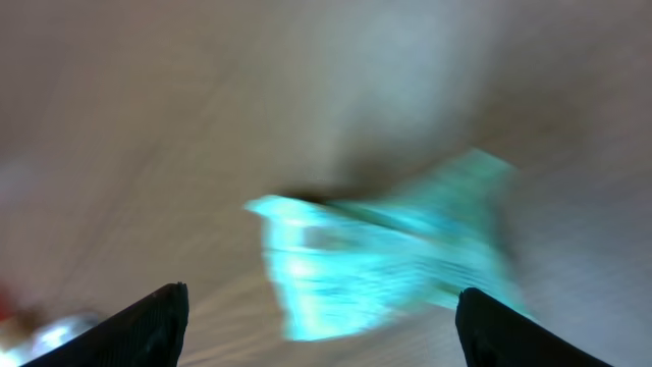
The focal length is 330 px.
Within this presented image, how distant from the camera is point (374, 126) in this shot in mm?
175

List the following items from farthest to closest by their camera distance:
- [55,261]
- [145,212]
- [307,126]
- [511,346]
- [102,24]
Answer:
[55,261] → [145,212] → [102,24] → [307,126] → [511,346]

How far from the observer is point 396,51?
16.2 cm

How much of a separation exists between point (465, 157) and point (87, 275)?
329 millimetres

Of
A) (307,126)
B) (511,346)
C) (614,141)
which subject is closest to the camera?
(511,346)

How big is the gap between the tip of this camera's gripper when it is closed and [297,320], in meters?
0.145

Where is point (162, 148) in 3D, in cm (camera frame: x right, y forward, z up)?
(-11.1, 22.8, 2.3)

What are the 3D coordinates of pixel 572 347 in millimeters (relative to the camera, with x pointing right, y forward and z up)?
(46, 61, -31)

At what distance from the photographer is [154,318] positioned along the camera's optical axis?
77mm

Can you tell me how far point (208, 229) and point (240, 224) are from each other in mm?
28

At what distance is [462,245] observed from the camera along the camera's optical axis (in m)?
0.174

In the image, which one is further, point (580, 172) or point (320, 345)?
point (320, 345)

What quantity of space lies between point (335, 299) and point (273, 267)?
4.6 cm

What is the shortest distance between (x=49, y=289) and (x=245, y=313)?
0.228m

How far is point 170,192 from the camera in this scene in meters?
0.236

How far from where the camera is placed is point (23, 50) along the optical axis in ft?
0.818

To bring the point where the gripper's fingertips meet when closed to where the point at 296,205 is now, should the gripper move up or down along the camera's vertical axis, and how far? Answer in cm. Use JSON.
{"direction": "up", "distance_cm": 2.1}

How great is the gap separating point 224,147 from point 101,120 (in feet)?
0.353

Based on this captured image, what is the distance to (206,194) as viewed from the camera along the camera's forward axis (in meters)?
0.225

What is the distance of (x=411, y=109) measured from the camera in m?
0.166

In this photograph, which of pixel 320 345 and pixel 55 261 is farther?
pixel 55 261

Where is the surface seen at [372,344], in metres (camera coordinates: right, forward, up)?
(0.032, 0.211, -0.104)

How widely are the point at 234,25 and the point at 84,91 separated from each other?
5.41 inches

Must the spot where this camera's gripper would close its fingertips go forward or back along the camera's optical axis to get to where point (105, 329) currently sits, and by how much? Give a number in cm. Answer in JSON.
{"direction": "back", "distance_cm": 3.0}

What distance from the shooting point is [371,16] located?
16.1cm

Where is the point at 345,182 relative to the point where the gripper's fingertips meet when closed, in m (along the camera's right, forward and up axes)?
(0.013, 0.094, 0.034)

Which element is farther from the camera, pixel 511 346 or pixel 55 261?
pixel 55 261
